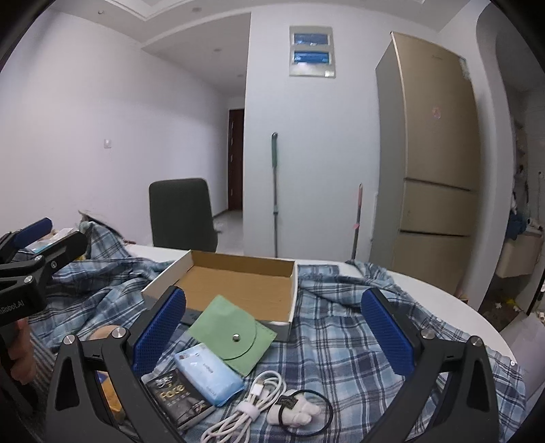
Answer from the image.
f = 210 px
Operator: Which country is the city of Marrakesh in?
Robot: Marrakesh is in Morocco.
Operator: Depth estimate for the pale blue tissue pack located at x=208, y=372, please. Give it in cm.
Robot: 17.6 cm
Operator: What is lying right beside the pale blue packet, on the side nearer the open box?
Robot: A green flat item
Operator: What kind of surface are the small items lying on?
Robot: A table with a plaid cloth
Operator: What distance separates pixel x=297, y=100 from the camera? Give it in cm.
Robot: 124.2 cm
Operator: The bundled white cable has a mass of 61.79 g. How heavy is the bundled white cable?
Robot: 61.79 g
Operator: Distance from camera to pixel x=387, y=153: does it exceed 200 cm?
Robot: Nope
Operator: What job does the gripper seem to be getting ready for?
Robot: Picking up small items, perhaps to box them
